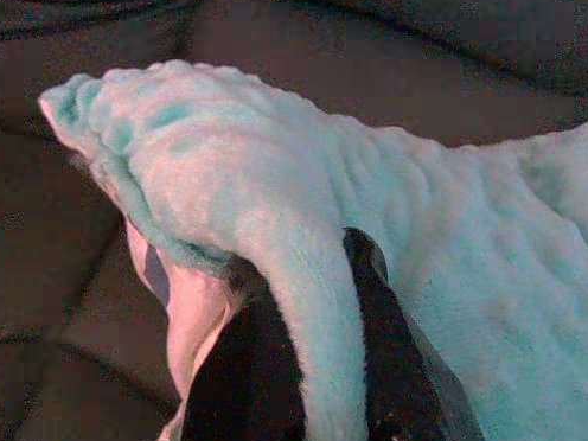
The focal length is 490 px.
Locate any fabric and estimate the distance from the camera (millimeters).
(306, 336), 61 mm
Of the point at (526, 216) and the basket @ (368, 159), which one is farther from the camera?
I can't tell, because I don't see any basket.
